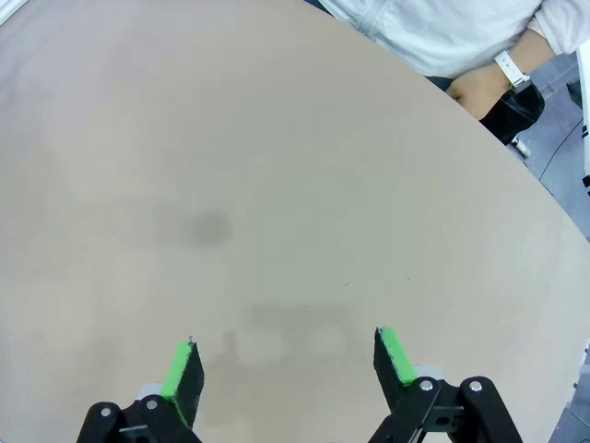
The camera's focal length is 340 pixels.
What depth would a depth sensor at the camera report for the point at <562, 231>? about 25 cm
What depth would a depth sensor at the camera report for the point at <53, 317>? about 25 cm
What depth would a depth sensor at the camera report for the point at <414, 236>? about 26 cm
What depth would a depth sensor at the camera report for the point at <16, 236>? about 27 cm
